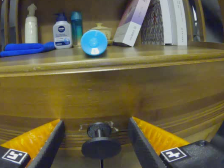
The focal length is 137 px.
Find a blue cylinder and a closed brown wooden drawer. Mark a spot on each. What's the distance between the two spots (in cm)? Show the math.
Blue cylinder: at (94, 42), depth ≈ 15.2 cm
Closed brown wooden drawer: at (92, 99), depth ≈ 13.3 cm
Gap in the image plane ≈ 6.9 cm
Depth gap = 15.2 - 13.3 = 1.9 cm
Total distance = sqrt(gap in the image plane^2 + depth gap^2) = sqrt(6.9^2 + 1.9^2) = 7.2 cm
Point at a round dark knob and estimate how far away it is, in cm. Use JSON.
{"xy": [100, 144], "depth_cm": 9.9}
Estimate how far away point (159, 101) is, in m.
0.139
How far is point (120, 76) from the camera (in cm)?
12.9
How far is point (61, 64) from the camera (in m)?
0.131
